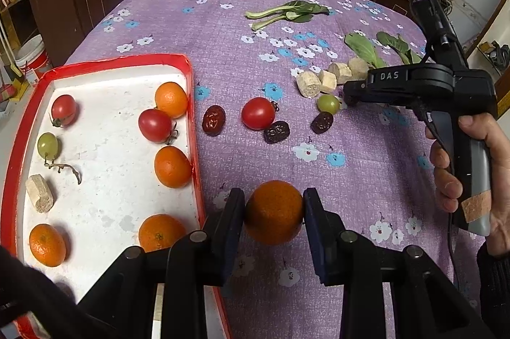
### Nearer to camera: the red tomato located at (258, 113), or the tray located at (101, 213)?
the tray

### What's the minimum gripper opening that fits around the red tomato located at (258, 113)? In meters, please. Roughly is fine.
0.03 meters

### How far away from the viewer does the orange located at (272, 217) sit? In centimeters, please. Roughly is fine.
10 centimeters

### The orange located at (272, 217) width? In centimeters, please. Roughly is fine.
3 centimeters

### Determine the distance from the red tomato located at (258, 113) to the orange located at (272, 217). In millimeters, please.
123 millimeters

